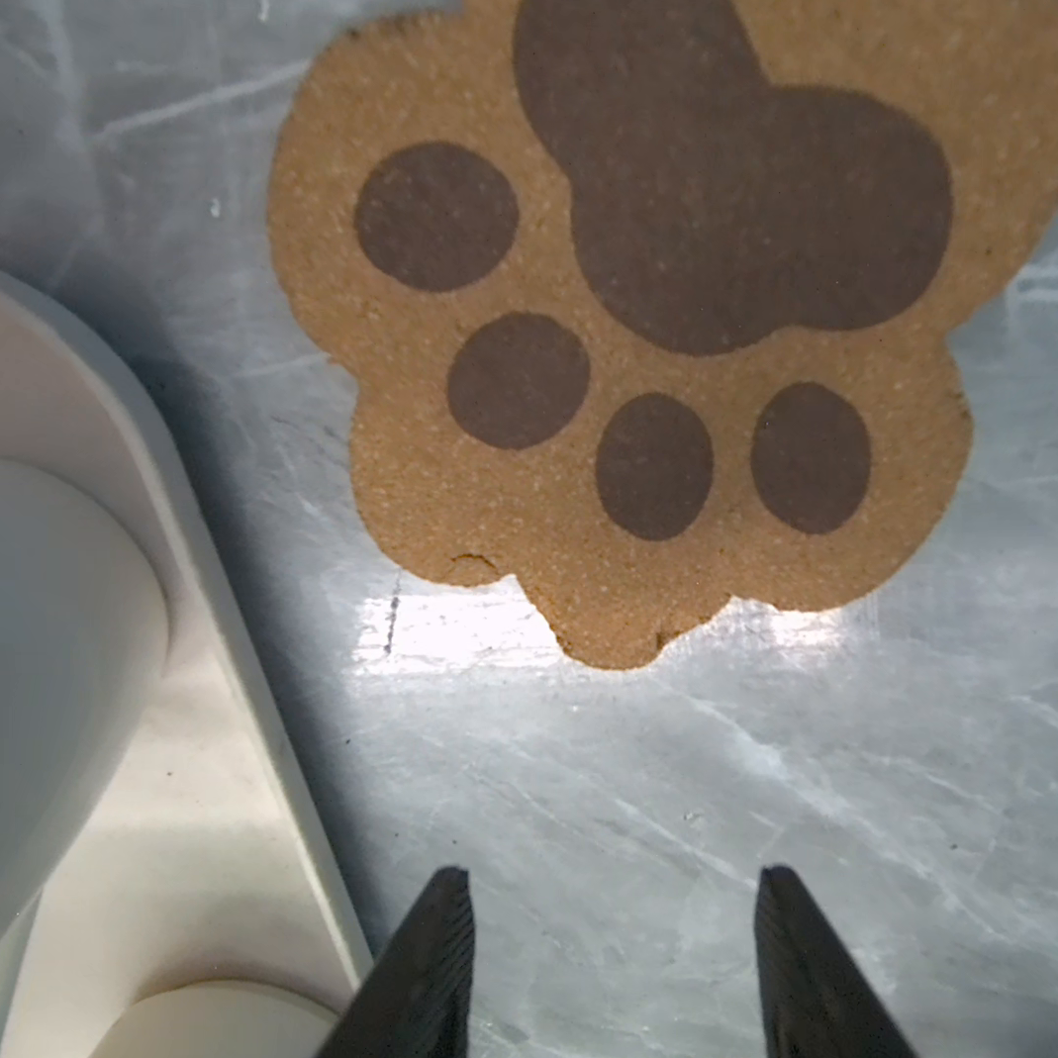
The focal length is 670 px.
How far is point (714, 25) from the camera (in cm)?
9.4
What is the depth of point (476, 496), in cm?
12.1
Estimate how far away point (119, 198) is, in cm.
11.0
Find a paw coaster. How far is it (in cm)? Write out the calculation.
Position in the image: (651, 200)
Endpoints: (292, 307), (977, 307)
Span in pixels = 977 - 292 = 685 px
True span ≈ 11.2 cm
Depth = focal length * true span / span in pixels = 670 * 11.2 / 685 = 11.0 cm
